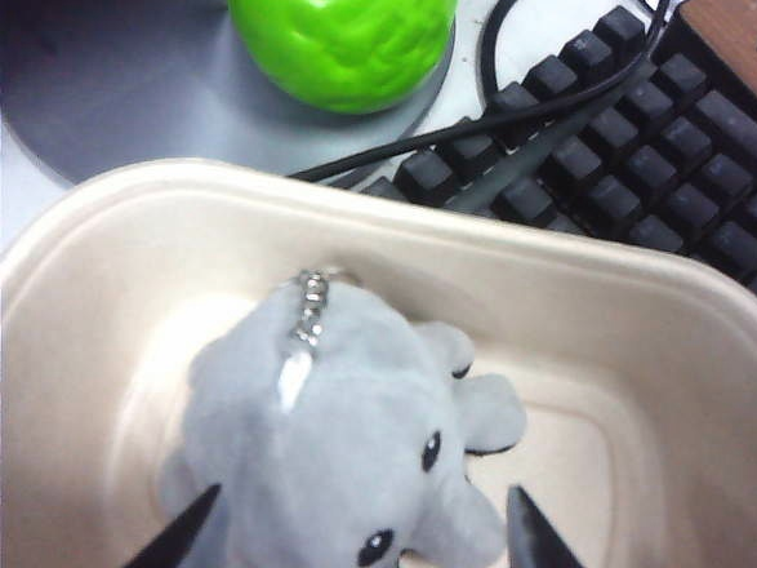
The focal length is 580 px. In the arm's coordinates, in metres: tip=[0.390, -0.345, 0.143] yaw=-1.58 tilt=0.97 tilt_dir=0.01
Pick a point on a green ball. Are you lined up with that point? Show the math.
Green ball: pixel (342, 20)
Going straight down, the gripper lands at: (375, 502)
Error right in the image ≈ -0.019 m
Error up in the image ≈ 0.138 m
Image right, in the arm's axes = (cos(yaw), sin(yaw)) = (cos(-1.58), sin(-1.58)) = (-0.009, -1.000)
Image up, in the arm's axes = (-sin(yaw), cos(yaw)) = (1.000, -0.009)
Move = error right * image right + error up * image up = -0.019 * (-0.009, -1.000) + 0.138 * (1.000, -0.009) = (0.138, 0.018) m
Target = tip + move = (0.390, -0.345) + (0.138, 0.018) = (0.528, -0.327) m
Distance to move = sqrt(0.138^2 + 0.018^2) = 0.139 m
Lined up (within 0.02 m)? 0.139 >= 0.02, so no
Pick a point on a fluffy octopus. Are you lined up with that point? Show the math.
Fluffy octopus: pixel (335, 426)
Going straight down, the gripper lands at: (375, 502)
Error right in the image ≈ -0.007 m
Error up in the image ≈ 0.012 m
Image right, in the arm's axes = (cos(yaw), sin(yaw)) = (cos(-1.58), sin(-1.58)) = (-0.009, -1.000)
Image up, in the arm's axes = (-sin(yaw), cos(yaw)) = (1.000, -0.009)
Move = error right * image right + error up * image up = -0.007 * (-0.009, -1.000) + 0.012 * (1.000, -0.009) = (0.012, 0.007) m
Target = tip + move = (0.390, -0.345) + (0.012, 0.007) = (0.402, -0.338) m
Distance to move = sqrt(0.012^2 + 0.007^2) = 0.014 m
Lined up (within 0.02 m)? 0.014 < 0.02, so yes
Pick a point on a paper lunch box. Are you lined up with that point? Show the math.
Paper lunch box: pixel (515, 231)
Going straight down, the gripper lands at: (375, 502)
Error right in the image ≈ 0.029 m
Error up in the image ≈ 0.059 m
Image right, in the arm's axes = (cos(yaw), sin(yaw)) = (cos(-1.58), sin(-1.58)) = (-0.009, -1.000)
Image up, in the arm's axes = (-sin(yaw), cos(yaw)) = (1.000, -0.009)
Move = error right * image right + error up * image up = 0.029 * (-0.009, -1.000) + 0.059 * (1.000, -0.009) = (0.059, -0.030) m
Target = tip + move = (0.390, -0.345) + (0.059, -0.030) = (0.449, -0.375) m
Distance to move = sqrt(0.059^2 + (-0.030)^2) = 0.066 m
Lined up (within 0.02 m)? 0.066 >= 0.02, so no
